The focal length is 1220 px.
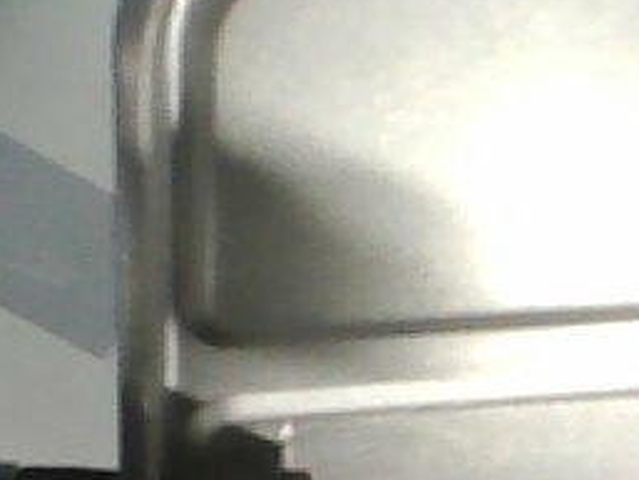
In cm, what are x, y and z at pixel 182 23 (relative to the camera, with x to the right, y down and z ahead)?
(-1.3, -2.1, 12.0)

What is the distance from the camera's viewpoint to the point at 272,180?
0.132m

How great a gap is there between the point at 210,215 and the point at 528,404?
4.8 cm

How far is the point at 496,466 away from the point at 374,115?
48 mm

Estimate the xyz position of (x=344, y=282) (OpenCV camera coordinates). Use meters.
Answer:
(0.003, 0.005, 0.136)

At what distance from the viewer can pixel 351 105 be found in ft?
0.441

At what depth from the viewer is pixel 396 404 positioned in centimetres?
13.9

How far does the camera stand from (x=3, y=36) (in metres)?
0.895

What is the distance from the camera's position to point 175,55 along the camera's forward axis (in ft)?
0.388

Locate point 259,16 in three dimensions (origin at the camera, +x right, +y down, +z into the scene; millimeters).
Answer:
(-6, -23, 129)

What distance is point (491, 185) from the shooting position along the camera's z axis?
0.462ft

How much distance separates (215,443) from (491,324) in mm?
41

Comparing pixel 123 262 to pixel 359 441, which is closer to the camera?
pixel 123 262

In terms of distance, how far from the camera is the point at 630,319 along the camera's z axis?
0.147 metres

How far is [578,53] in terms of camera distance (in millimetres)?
142

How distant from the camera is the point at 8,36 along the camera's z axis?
0.898 meters

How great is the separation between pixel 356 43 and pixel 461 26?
12mm

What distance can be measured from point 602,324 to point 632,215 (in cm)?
1.3
